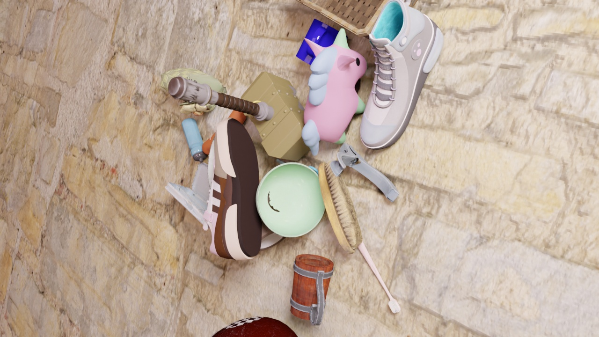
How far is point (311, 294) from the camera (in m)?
0.816
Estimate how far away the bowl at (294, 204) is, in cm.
89.1
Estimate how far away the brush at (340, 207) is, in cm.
85.2
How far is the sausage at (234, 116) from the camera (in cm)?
108.7
